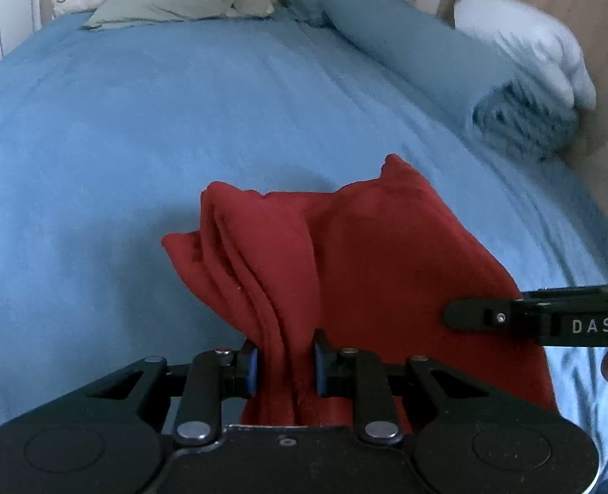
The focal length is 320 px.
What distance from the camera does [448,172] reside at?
1.293 ft

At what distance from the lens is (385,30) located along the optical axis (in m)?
0.69

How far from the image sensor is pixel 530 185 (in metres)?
0.47

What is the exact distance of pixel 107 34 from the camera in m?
0.62

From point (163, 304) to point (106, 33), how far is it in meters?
0.94

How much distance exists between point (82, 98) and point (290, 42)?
550 mm

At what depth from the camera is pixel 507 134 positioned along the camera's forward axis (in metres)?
0.53

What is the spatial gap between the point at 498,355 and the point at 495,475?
0.15 meters

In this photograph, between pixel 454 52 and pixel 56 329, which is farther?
pixel 454 52

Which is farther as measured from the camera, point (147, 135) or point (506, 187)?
point (506, 187)

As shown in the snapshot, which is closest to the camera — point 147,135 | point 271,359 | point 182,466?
point 182,466

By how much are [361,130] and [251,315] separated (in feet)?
1.16

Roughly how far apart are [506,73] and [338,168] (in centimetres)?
45.4

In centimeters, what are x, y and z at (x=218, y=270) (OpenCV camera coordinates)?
(-4.3, 1.2, 15.6)

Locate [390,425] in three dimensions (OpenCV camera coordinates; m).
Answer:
(0.020, 0.039, 0.060)

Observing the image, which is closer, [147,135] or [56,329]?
[56,329]

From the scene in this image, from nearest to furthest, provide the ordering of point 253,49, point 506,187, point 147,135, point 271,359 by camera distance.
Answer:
point 271,359, point 147,135, point 506,187, point 253,49

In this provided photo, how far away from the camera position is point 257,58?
22.06 inches

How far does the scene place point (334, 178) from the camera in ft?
1.05

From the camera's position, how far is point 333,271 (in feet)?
0.65

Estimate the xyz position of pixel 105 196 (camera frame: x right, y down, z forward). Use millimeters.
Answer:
(-178, -48, 243)

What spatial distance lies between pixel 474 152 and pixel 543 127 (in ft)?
0.98

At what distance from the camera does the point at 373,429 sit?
0.194 feet
